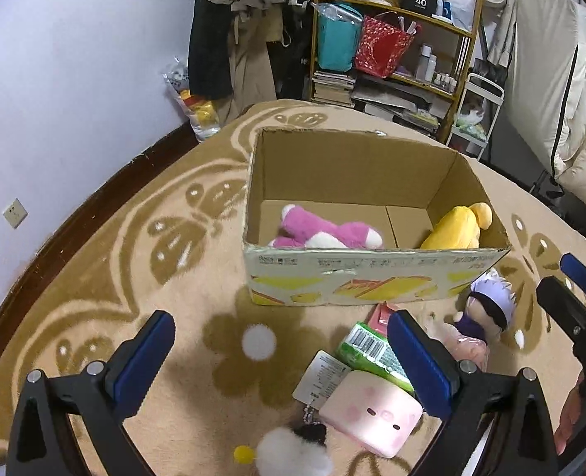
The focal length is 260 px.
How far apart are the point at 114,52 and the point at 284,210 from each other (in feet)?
3.419

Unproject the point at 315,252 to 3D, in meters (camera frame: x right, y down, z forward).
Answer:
(0.014, 0.009, 0.161)

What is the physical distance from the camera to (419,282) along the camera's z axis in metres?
0.213

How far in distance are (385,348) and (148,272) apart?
267 mm

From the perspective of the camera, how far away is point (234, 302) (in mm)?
247

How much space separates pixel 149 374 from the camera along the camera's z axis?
73 millimetres

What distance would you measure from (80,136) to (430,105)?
152.6cm

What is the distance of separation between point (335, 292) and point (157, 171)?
3.984 ft

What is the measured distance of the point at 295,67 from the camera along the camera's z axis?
3.374 ft

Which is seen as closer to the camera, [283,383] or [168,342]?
[168,342]

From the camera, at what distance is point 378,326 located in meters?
0.221

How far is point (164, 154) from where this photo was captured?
113.6cm

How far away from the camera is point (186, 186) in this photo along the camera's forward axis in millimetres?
364

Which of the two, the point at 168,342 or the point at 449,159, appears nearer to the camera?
the point at 168,342

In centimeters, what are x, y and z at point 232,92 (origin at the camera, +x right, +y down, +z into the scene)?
(-26.7, -65.9, 100.3)

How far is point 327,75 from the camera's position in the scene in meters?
0.967

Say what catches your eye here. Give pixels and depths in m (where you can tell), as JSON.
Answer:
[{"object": "green pack", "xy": [368, 348], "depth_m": 0.180}, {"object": "shelf", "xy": [425, 86], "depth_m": 0.864}, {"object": "white fluffy toy", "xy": [291, 462]}, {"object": "yellow plush", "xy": [457, 228], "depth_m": 0.213}, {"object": "doll", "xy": [488, 304], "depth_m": 0.212}, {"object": "pink pig cushion", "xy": [372, 418], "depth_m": 0.144}]

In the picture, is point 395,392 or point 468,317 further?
point 468,317
